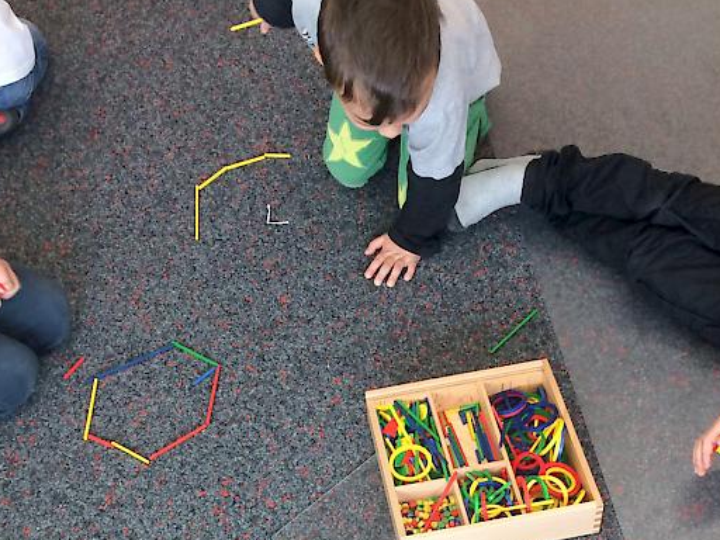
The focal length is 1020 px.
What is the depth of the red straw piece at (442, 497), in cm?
120.3
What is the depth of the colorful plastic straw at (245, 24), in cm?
173.6
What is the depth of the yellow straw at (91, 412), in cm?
134.8
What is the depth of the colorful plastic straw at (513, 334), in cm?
139.4
